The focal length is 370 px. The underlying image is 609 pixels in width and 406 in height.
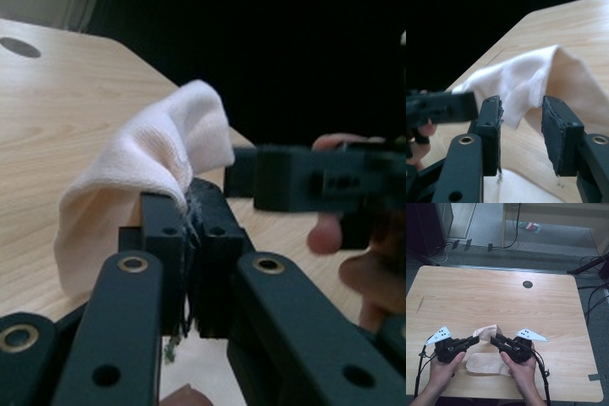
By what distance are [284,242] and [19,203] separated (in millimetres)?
251

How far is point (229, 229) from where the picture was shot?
0.083 metres

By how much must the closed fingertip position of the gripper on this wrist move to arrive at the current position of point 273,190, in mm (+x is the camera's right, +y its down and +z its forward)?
(34, -7, 29)

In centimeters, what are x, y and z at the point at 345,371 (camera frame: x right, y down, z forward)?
(1.9, 2.3, 5.3)

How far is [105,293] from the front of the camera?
0.062m

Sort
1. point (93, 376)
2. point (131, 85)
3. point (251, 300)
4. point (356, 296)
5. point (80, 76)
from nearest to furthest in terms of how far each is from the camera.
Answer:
point (93, 376) → point (251, 300) → point (356, 296) → point (80, 76) → point (131, 85)

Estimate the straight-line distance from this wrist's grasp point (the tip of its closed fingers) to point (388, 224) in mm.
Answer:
121

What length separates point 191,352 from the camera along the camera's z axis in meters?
0.203

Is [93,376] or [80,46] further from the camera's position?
[80,46]

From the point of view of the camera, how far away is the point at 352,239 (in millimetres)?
187

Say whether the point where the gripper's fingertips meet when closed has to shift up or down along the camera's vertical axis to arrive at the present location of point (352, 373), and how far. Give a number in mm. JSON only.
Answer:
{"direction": "down", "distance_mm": 21}

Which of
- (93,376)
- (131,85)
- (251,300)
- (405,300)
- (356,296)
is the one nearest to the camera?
(93,376)

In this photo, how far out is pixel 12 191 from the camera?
0.730ft

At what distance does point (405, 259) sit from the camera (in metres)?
0.171

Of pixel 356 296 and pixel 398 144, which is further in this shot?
pixel 356 296

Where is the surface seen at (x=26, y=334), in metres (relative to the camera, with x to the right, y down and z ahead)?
(-0.029, 0.022, 0.057)

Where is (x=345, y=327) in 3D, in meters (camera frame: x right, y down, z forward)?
(0.021, 0.019, 0.060)

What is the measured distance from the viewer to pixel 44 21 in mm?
1455

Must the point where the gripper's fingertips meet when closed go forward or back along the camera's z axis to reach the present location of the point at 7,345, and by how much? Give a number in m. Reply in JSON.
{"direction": "back", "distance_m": 0.057}

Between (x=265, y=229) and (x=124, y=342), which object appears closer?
(x=124, y=342)

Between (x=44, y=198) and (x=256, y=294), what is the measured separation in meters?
0.204

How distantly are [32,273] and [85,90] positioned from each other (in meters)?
0.280

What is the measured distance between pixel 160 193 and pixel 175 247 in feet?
0.073

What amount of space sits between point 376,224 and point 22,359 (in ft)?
0.575

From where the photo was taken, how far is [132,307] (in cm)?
6.0

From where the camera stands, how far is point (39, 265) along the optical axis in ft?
0.633

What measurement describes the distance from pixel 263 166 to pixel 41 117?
24.5 centimetres
